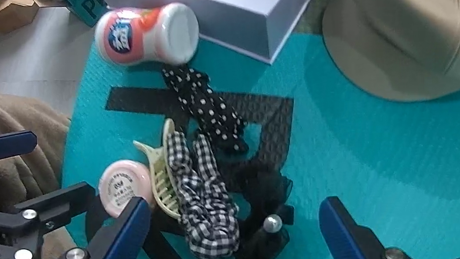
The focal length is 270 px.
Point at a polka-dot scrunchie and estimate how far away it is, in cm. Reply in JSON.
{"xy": [206, 105], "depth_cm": 19.9}
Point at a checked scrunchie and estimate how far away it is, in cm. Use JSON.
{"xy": [206, 201], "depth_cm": 16.6}
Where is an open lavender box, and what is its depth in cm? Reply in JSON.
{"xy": [280, 31], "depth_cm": 20.0}
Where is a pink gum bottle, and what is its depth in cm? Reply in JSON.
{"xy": [145, 35], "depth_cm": 19.0}
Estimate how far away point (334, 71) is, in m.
0.205
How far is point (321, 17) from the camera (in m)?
0.221
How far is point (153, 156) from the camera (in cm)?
19.4
